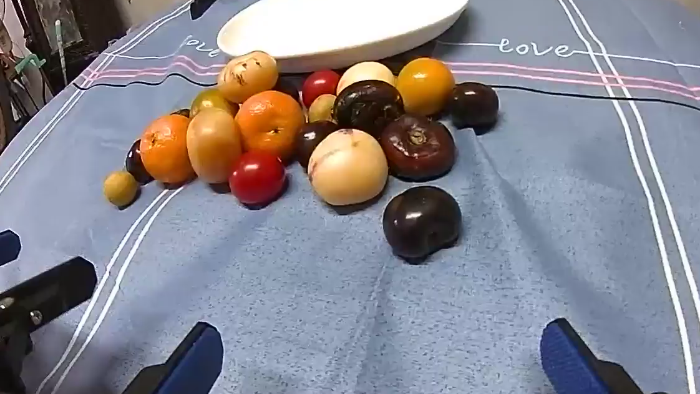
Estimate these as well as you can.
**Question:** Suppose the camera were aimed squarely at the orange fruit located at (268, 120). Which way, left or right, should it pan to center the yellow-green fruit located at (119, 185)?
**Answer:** left

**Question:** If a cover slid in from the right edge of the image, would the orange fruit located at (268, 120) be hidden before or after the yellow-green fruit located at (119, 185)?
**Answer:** before

